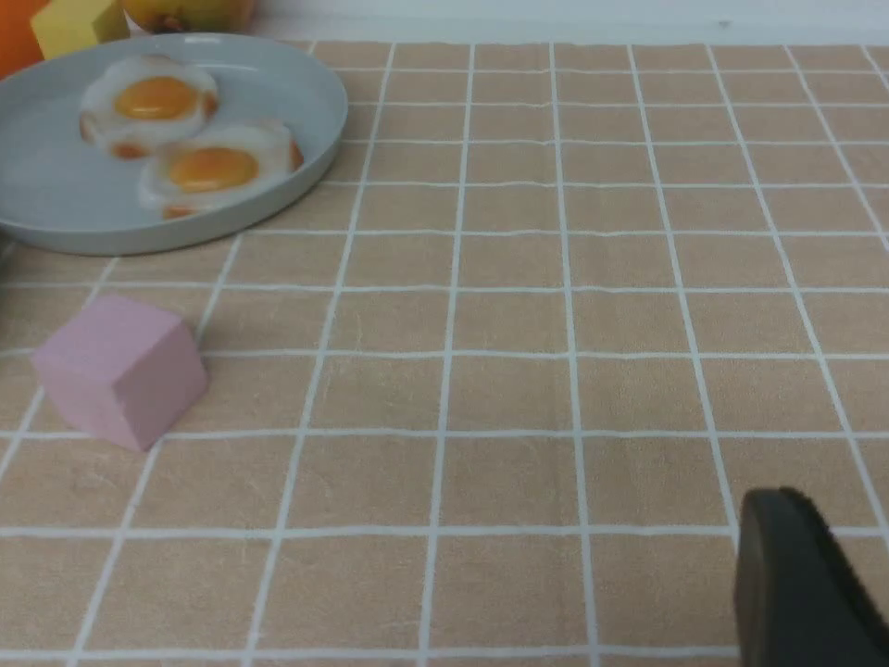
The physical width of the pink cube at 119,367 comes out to 5.3 centimeters.
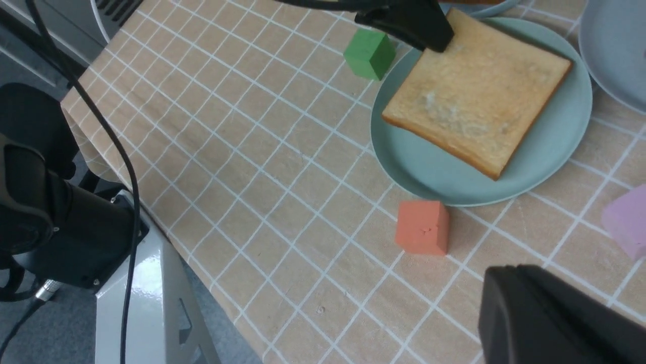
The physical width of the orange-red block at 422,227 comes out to 4.4 centimeters.
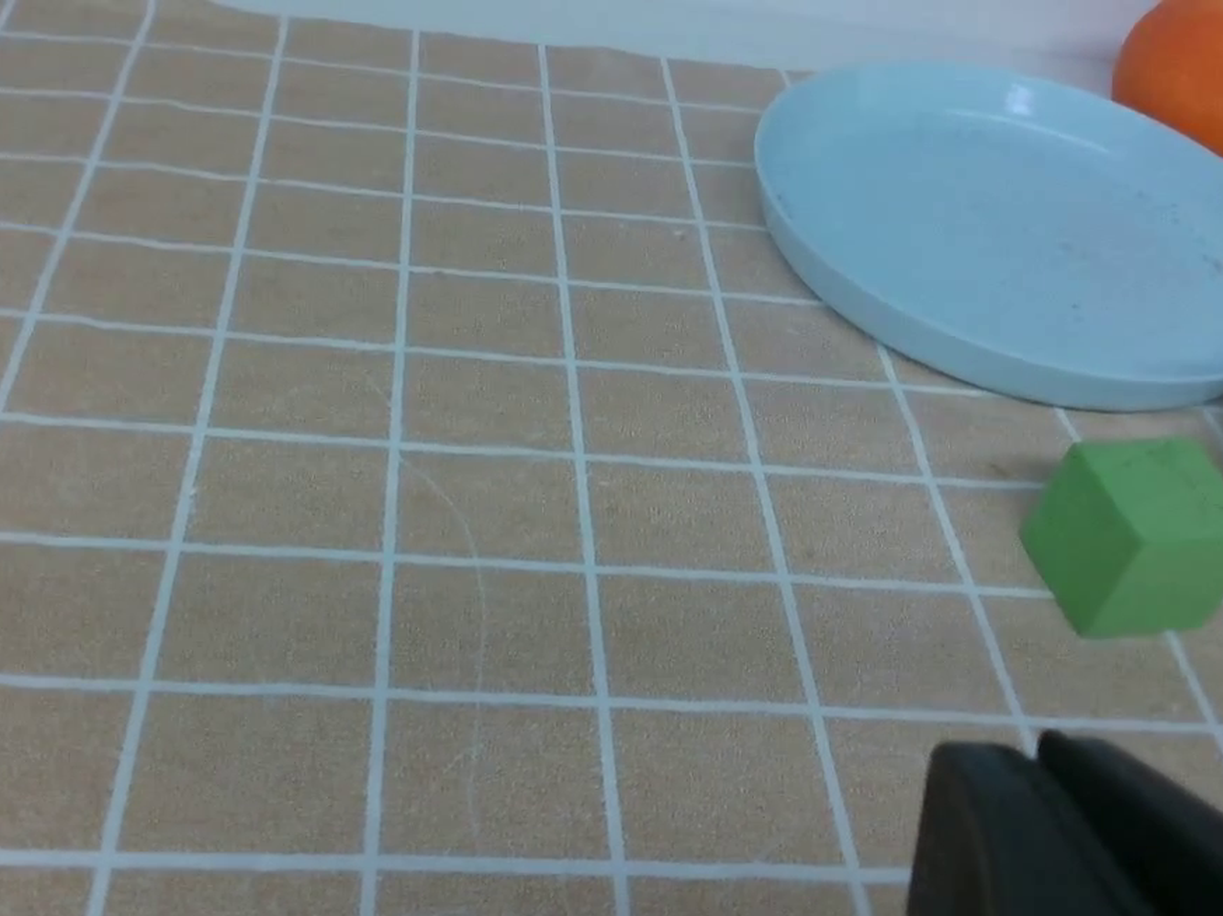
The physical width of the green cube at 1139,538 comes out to 4.7 centimeters.
